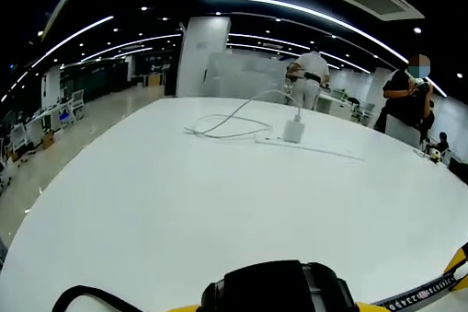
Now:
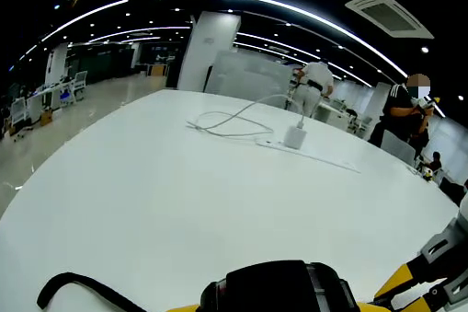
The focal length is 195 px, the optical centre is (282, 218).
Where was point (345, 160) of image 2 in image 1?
[348, 149]
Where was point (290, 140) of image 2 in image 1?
[288, 134]
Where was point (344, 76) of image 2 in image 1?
[341, 65]
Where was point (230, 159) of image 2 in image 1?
[229, 161]
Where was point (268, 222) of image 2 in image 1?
[269, 219]
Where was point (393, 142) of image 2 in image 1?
[397, 127]
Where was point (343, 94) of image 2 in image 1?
[342, 83]
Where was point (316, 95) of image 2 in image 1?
[315, 87]
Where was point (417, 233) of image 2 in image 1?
[427, 217]
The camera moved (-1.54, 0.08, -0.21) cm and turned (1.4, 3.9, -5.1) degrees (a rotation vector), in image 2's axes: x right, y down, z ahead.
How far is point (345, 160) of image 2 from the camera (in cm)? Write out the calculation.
Match in image 1: (348, 149)
Lens distortion: too large to triangulate
Depth ≈ 55.4 cm
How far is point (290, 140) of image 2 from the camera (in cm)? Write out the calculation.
Match in image 1: (288, 134)
Lens distortion: too large to triangulate
Depth ≈ 43.8 cm
